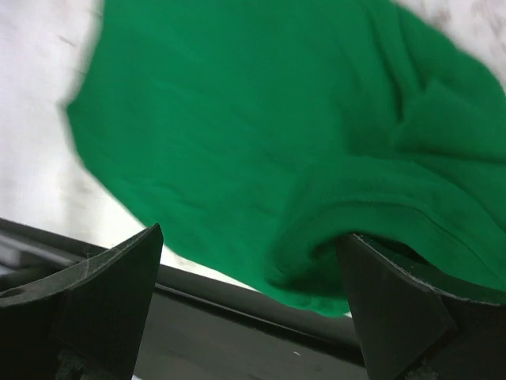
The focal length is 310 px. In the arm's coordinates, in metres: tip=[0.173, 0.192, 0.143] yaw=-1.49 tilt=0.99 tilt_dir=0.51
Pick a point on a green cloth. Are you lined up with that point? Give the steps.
Green cloth: at (264, 128)
Where the gripper would land if lowered straight down: (330, 215)
Error right in the picture ~ -0.062 m
Error up in the picture ~ 0.078 m
Picture right, in the arm's axes = (cos(yaw), sin(yaw)) = (cos(-1.49), sin(-1.49)) = (0.081, -0.997)
Picture up, in the arm's axes = (-sin(yaw), cos(yaw)) = (0.997, 0.081)
Move = error right * picture right + error up * picture up = -0.062 * (0.081, -0.997) + 0.078 * (0.997, 0.081) = (0.073, 0.068) m
Goal = tip + move = (0.173, 0.192) + (0.073, 0.068) = (0.246, 0.260) m
Length of the move = sqrt(0.073**2 + 0.068**2) = 0.100 m
Lined up (within 0.02 m)? 0.100 >= 0.02, so no
